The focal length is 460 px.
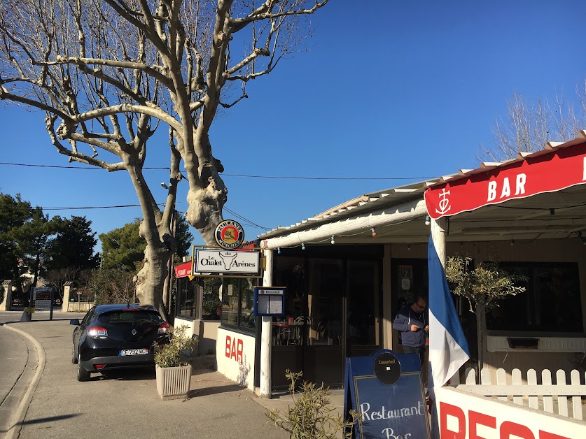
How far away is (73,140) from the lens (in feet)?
53.3

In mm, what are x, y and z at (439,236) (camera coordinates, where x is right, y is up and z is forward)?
(1419, -166, 4434)

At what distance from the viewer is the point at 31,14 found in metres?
13.5

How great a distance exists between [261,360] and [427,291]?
3536 millimetres

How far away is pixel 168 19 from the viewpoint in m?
10.2

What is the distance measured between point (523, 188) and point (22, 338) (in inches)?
791

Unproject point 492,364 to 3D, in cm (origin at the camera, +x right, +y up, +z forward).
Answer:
(351, -256, 805)

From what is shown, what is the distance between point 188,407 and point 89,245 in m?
52.4

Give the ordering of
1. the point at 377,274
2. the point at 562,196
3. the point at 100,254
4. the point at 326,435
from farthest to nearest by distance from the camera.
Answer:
the point at 100,254 > the point at 377,274 > the point at 562,196 > the point at 326,435

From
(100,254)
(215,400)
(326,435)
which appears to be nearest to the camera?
(326,435)

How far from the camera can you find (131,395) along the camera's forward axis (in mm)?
8070

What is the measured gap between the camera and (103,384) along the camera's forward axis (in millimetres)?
9008

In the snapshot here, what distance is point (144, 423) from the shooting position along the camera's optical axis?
6.36 meters

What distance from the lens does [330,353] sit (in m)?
8.58

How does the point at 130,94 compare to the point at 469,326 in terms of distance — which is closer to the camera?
the point at 469,326

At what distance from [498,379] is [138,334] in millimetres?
6883

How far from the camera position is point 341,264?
8.94 m

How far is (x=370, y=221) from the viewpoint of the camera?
17.5 feet

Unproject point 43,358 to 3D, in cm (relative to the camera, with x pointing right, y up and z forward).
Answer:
(-682, -382, 1252)

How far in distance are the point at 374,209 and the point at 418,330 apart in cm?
210

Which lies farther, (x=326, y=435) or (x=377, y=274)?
(x=377, y=274)

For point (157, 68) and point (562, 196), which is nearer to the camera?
point (562, 196)

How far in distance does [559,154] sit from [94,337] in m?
8.78
